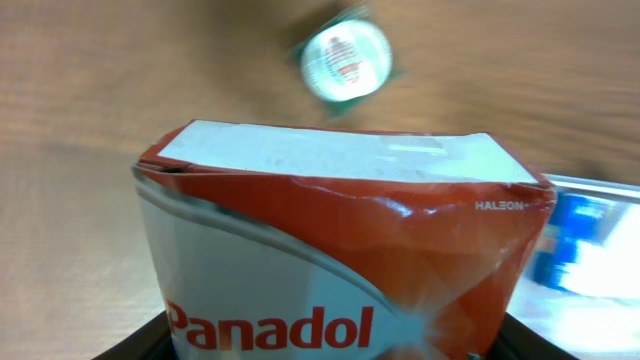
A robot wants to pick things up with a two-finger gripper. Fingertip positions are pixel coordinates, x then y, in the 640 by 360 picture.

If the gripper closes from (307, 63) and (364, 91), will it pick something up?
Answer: No

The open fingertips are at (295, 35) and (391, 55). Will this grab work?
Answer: Yes

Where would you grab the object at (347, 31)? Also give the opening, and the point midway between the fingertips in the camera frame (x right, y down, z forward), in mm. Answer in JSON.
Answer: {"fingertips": [[314, 22], [370, 105]], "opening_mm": 83, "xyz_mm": [18, -98, 275]}

